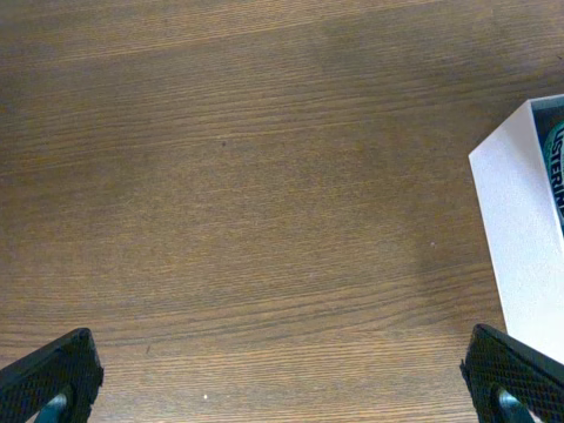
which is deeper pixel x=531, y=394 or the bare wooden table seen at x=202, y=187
Of pixel x=531, y=394 and the bare wooden table seen at x=202, y=187, the one farther from the camera is the bare wooden table seen at x=202, y=187.
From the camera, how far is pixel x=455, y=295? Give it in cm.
Pixel x=455, y=295 lies at roughly 28.9 cm from the camera.
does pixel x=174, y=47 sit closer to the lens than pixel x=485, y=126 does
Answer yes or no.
No
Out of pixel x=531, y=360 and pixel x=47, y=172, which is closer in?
In this photo, of pixel x=531, y=360 and pixel x=47, y=172, the one closer to the camera is pixel x=531, y=360.
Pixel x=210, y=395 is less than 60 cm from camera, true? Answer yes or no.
Yes
